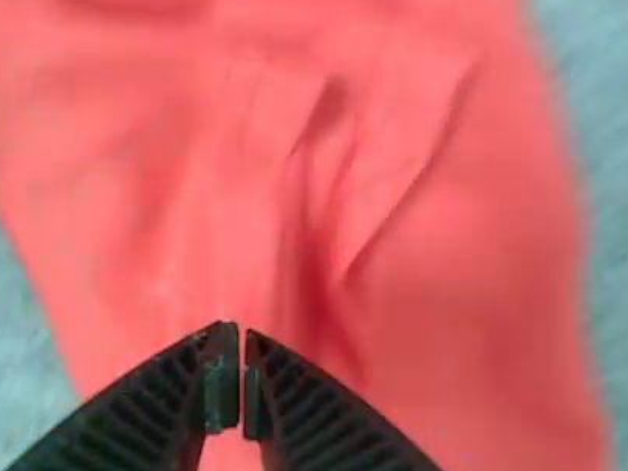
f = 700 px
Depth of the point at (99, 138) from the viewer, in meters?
Depth: 0.149 meters.
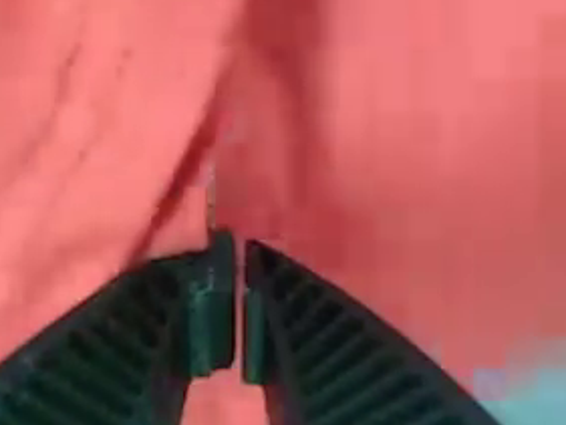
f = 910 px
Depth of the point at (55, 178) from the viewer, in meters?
Depth: 0.158 meters.
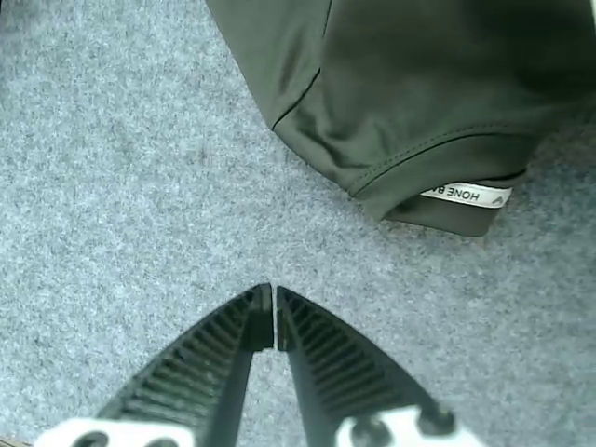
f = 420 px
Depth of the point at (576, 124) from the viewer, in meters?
Depth: 0.200 meters.
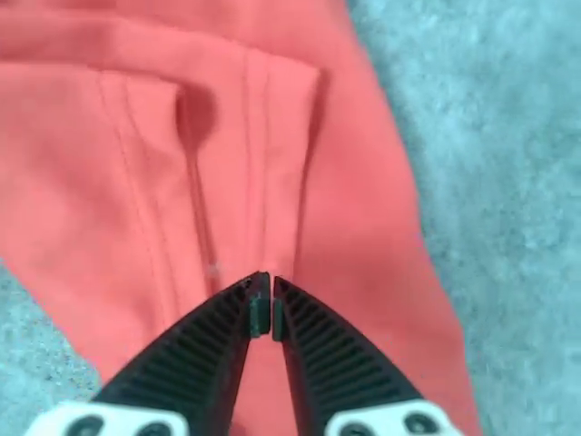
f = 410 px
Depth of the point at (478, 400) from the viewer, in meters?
Depth: 0.179 meters.
